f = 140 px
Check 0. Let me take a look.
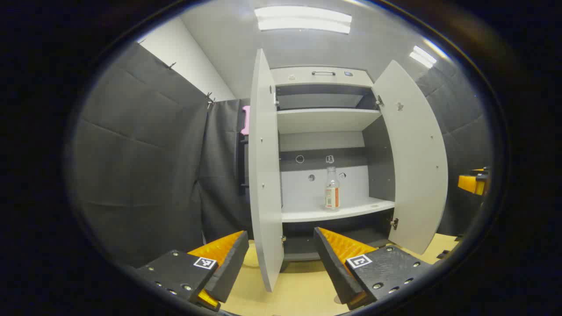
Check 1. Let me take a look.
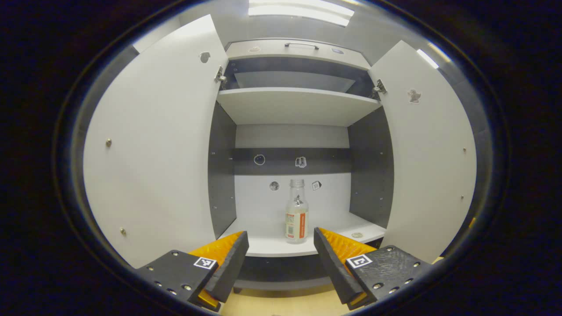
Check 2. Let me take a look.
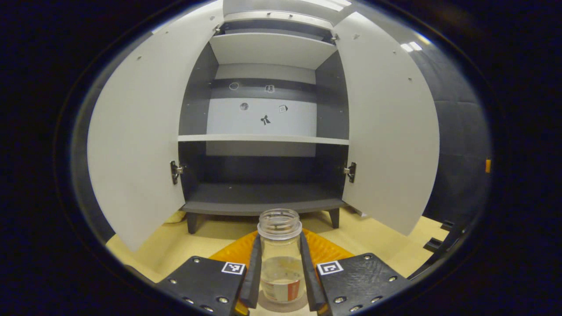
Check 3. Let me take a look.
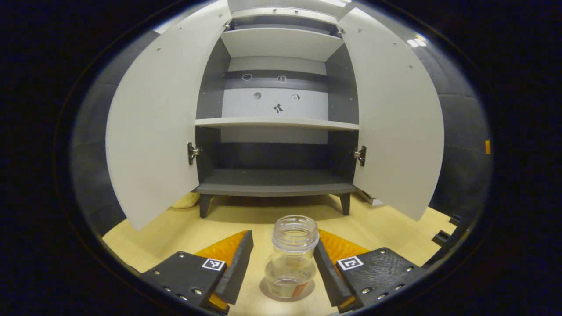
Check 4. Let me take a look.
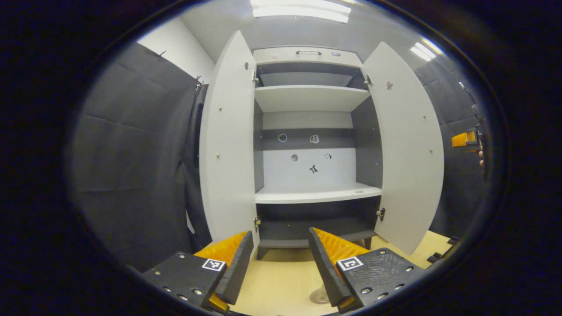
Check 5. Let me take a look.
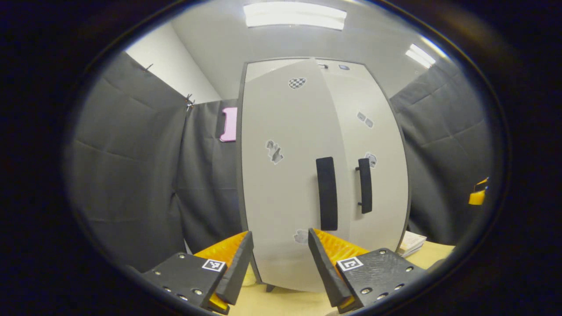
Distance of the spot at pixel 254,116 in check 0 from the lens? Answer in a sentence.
In camera coordinates, the spot at pixel 254,116 in check 0 has a depth of 251 mm.
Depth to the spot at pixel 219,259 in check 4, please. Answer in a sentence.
The estimated depth of the spot at pixel 219,259 in check 4 from the camera is 76 mm.
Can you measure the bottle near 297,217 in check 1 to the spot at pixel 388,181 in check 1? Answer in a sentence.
Measured in 3D, the distance from the bottle near 297,217 in check 1 to the spot at pixel 388,181 in check 1 is 300 mm.
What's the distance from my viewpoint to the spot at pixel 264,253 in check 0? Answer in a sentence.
Relative to the camera, the spot at pixel 264,253 in check 0 sits at a depth of 205 mm.
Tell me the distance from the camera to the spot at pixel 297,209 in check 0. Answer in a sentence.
From the lens, the spot at pixel 297,209 in check 0 is about 628 mm away.
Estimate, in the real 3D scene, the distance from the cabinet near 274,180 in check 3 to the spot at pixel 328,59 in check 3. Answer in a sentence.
Measured in 3D, the distance from the cabinet near 274,180 in check 3 to the spot at pixel 328,59 in check 3 is 726 mm.
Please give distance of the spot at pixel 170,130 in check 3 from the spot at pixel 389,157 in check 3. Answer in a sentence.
The Euclidean distance from the spot at pixel 170,130 in check 3 to the spot at pixel 389,157 in check 3 measures 488 mm.
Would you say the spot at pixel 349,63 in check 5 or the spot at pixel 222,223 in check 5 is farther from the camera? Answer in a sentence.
When the spot at pixel 349,63 in check 5 and the spot at pixel 222,223 in check 5 are compared by camera distance, the farther is the spot at pixel 222,223 in check 5.
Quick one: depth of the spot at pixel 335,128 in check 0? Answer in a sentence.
The z-distance from the camera to the spot at pixel 335,128 in check 0 is 732 mm.
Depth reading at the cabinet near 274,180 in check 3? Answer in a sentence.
The camera depth at the cabinet near 274,180 in check 3 is 464 mm.
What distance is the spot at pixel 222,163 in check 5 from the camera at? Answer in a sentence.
The depth of the spot at pixel 222,163 in check 5 is 720 mm.
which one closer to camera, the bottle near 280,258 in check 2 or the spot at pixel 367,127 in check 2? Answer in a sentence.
Of the bottle near 280,258 in check 2 and the spot at pixel 367,127 in check 2, the one in front from the camera's view is the bottle near 280,258 in check 2.
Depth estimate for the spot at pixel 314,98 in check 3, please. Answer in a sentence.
From the lens, the spot at pixel 314,98 in check 3 is about 611 mm away.
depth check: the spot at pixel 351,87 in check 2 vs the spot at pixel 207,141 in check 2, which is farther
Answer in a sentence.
When the spot at pixel 351,87 in check 2 and the spot at pixel 207,141 in check 2 are compared by camera distance, the farther is the spot at pixel 207,141 in check 2.
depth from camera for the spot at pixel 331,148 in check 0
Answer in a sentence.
The camera's distance to the spot at pixel 331,148 in check 0 comes out to 761 mm.
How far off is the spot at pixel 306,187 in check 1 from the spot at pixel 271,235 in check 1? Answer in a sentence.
The segment joining the spot at pixel 271,235 in check 1 and the spot at pixel 306,187 in check 1 has a length of 264 mm.
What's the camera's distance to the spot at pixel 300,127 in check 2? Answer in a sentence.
The distance between the lens and the spot at pixel 300,127 in check 2 is 638 mm.
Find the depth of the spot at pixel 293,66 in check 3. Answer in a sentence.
The camera is separated from the spot at pixel 293,66 in check 3 by 559 mm.
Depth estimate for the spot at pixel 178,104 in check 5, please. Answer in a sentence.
The depth of the spot at pixel 178,104 in check 5 is 718 mm.
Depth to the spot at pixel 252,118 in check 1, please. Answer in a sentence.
The estimated depth of the spot at pixel 252,118 in check 1 from the camera is 508 mm.
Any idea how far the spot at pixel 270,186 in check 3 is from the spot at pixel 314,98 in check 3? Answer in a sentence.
Measured in 3D, the distance from the spot at pixel 270,186 in check 3 to the spot at pixel 314,98 in check 3 is 510 mm.
